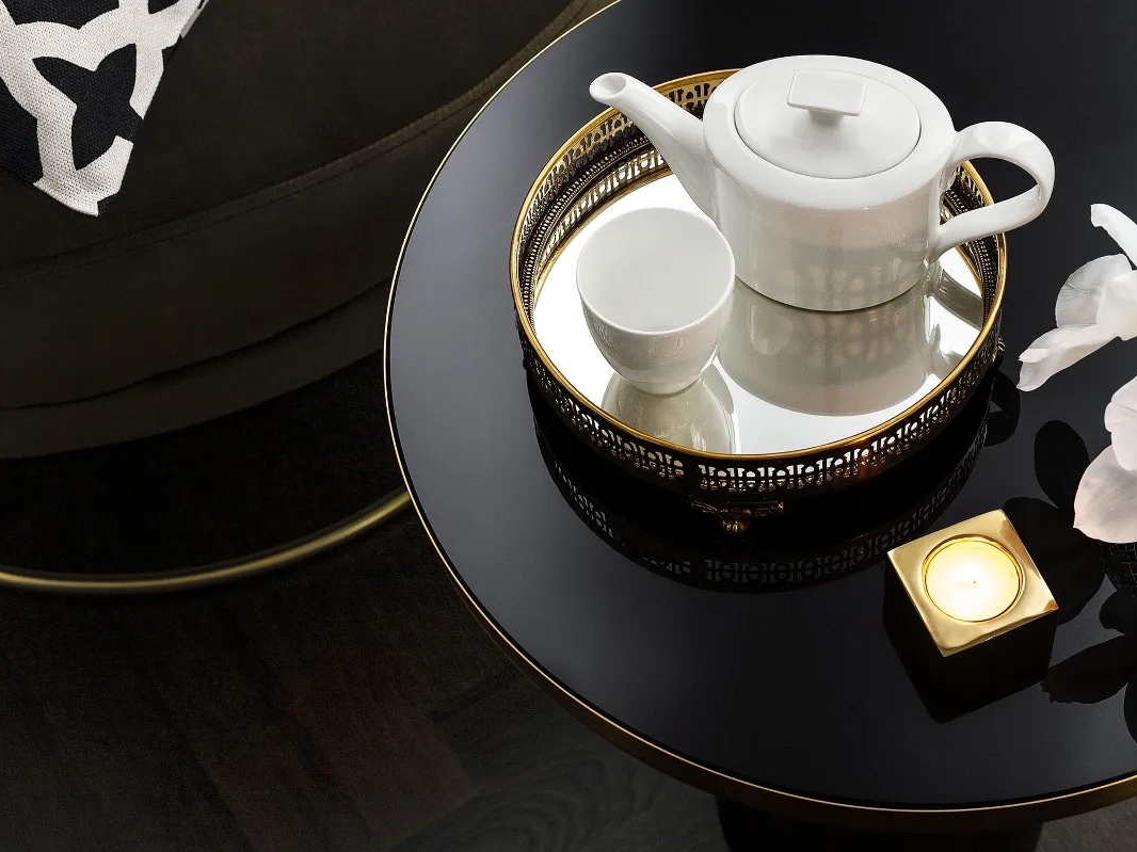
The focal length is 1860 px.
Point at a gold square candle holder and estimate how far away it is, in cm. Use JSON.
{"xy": [972, 582], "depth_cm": 81.1}
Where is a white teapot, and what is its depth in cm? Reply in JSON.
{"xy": [831, 173], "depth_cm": 83.3}
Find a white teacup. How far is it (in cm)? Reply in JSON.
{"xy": [656, 294], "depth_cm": 88.9}
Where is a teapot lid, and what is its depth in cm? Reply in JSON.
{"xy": [827, 122], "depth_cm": 83.9}
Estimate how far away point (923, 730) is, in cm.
79.9
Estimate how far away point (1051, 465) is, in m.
0.884
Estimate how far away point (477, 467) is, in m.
0.883
